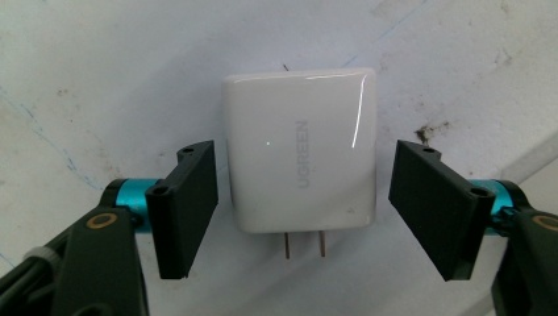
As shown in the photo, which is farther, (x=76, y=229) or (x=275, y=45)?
(x=275, y=45)

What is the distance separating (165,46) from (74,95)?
1.58 inches

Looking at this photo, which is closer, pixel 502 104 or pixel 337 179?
pixel 337 179

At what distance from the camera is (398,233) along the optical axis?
0.118 m

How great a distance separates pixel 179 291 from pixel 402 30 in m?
0.138

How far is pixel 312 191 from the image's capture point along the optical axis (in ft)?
0.294

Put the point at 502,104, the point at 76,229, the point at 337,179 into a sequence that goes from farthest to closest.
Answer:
the point at 502,104, the point at 337,179, the point at 76,229

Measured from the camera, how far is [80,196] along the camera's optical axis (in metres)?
0.116

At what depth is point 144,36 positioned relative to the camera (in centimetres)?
10.5

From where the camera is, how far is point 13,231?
0.118 m

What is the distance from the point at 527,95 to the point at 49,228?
7.81 inches

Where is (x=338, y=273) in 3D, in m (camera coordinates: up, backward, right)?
(-0.049, -0.122, 0.025)

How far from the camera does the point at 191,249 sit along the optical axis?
76 millimetres

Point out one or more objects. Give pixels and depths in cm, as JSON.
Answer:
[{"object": "white UGREEN wall charger", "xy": [299, 158], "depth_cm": 8.8}]

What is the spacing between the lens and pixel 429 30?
0.104 meters

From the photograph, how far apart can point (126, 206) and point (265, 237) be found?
0.194 feet

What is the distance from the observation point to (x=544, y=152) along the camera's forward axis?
0.112 metres

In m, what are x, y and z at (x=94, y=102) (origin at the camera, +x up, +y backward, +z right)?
(0.022, -0.109, -0.071)
